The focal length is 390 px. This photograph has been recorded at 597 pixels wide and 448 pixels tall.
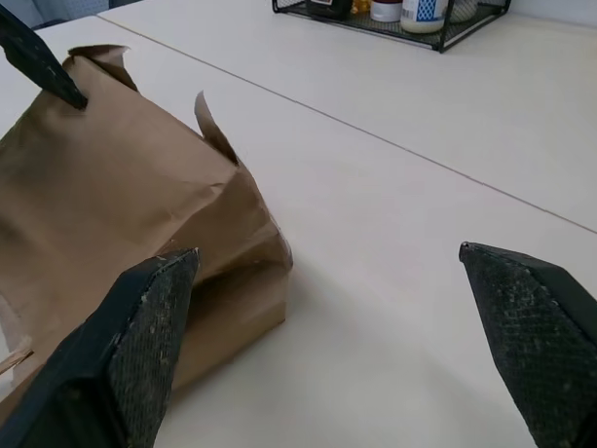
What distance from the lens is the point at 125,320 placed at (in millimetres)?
62

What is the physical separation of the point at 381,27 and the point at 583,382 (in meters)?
0.559

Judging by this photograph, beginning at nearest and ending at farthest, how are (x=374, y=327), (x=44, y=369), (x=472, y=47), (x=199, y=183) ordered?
1. (x=44, y=369)
2. (x=199, y=183)
3. (x=374, y=327)
4. (x=472, y=47)

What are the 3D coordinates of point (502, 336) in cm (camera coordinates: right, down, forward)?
(4.4, 2.5, 8.3)

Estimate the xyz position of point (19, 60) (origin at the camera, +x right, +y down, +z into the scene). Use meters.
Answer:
(-0.163, -0.096, 0.217)

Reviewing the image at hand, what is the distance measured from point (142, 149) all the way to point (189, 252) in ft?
0.322

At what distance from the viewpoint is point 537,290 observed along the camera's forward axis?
2.86 inches

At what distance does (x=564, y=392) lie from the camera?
0.212 ft

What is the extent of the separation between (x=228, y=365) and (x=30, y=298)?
3.98 inches

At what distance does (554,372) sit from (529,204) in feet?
0.775

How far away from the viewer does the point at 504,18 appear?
54.4 centimetres

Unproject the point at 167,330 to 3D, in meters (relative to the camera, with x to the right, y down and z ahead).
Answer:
(-0.027, 0.022, 0.079)

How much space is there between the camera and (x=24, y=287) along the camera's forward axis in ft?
0.602

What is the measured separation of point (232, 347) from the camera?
18.5 cm

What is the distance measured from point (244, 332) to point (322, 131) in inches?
8.52

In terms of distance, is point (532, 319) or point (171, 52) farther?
point (171, 52)

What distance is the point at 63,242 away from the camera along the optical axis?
0.185m

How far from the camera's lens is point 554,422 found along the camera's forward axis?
6.7 centimetres

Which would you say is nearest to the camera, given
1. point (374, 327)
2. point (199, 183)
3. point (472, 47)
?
point (199, 183)

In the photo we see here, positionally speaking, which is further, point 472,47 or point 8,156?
point 472,47

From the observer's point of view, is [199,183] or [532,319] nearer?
[532,319]

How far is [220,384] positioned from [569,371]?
5.99 inches

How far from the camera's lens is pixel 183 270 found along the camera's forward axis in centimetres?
9.2
